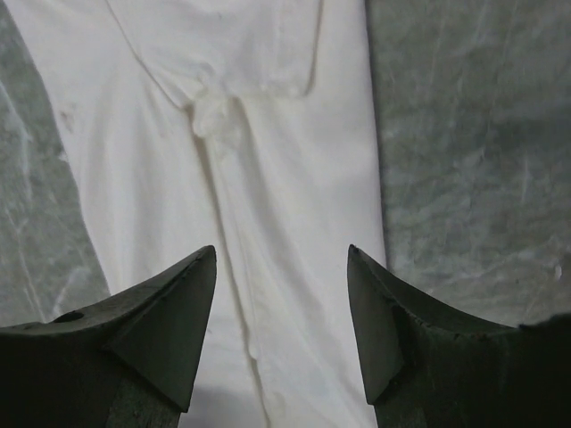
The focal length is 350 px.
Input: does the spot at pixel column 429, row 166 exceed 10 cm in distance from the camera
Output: Yes
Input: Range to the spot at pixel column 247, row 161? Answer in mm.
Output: 237 mm
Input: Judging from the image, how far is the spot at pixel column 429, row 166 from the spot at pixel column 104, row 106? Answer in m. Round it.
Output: 0.23 m
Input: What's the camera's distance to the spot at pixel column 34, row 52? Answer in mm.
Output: 260 mm
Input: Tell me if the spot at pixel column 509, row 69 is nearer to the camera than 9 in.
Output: Yes
